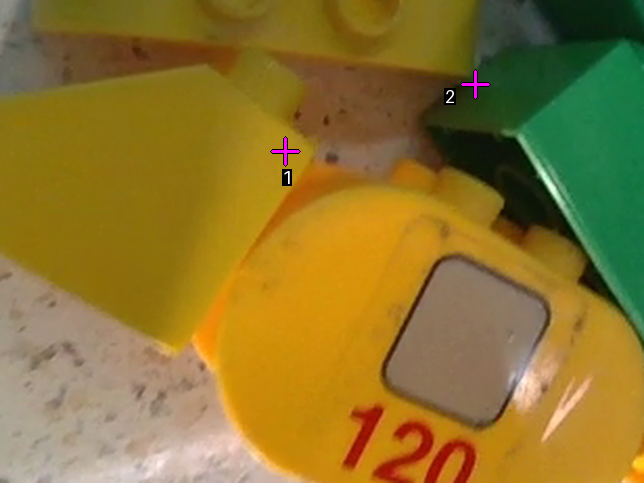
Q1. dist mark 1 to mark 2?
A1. 1.7 in

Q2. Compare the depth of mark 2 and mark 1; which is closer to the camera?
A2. mark 1

